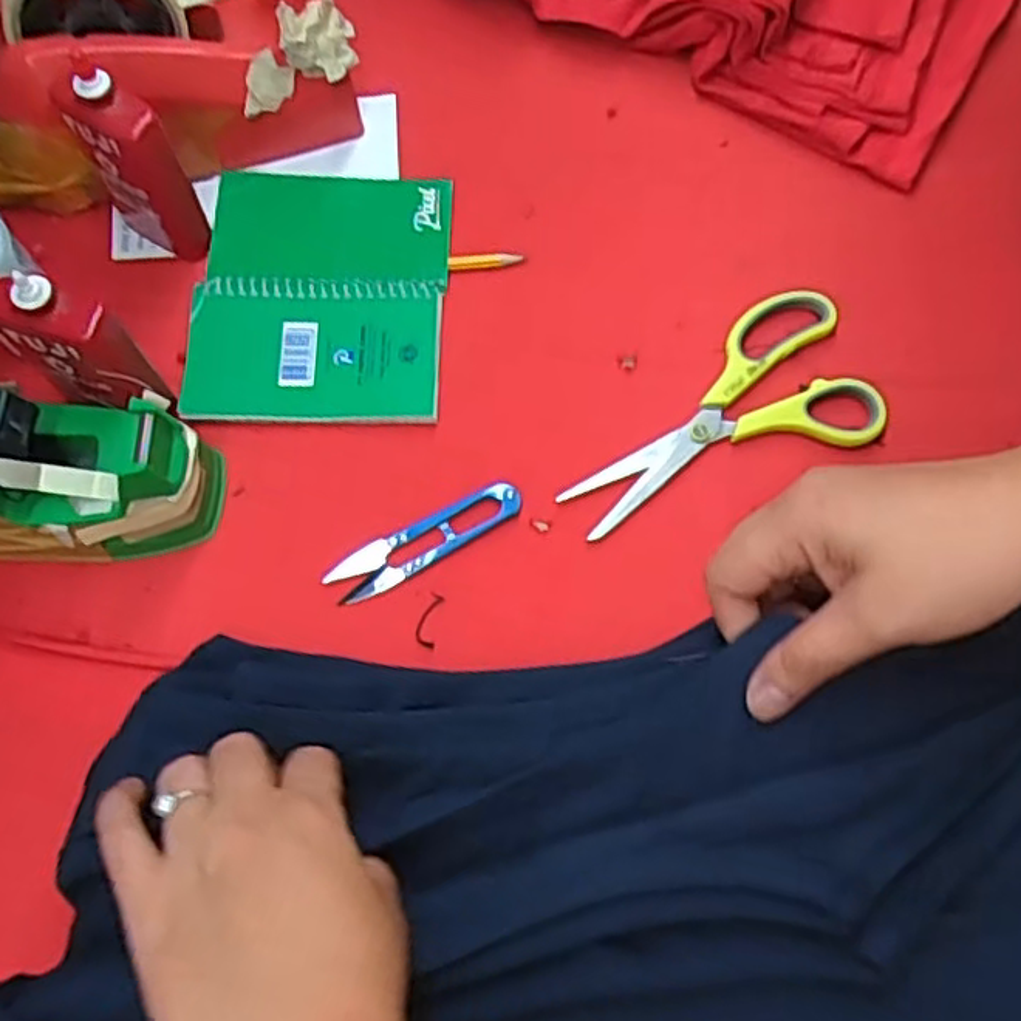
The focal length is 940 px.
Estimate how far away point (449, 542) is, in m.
0.469
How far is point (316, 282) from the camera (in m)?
0.512
